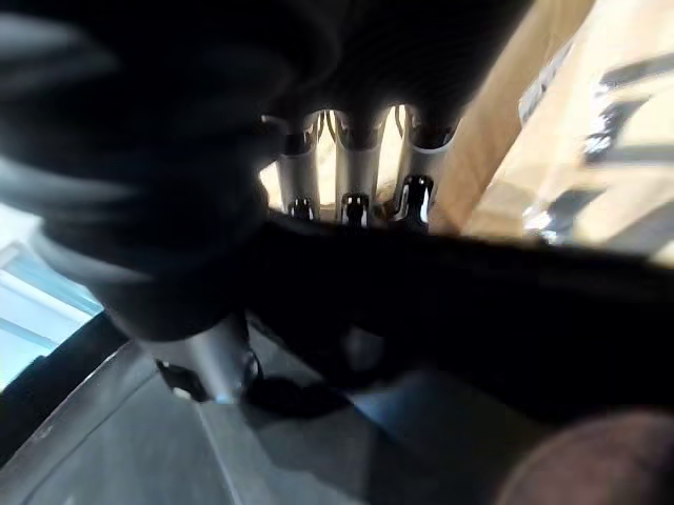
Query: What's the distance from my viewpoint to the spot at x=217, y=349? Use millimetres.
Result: Around 91 millimetres.
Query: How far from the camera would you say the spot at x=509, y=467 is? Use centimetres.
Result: Around 9.1 centimetres.
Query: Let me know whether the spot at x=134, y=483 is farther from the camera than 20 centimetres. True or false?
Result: False.
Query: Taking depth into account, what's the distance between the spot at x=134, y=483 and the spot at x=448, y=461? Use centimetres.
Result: Around 12.8 centimetres.
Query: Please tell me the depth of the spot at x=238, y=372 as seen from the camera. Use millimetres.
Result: Around 121 millimetres.
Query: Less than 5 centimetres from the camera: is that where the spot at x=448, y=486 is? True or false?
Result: False.
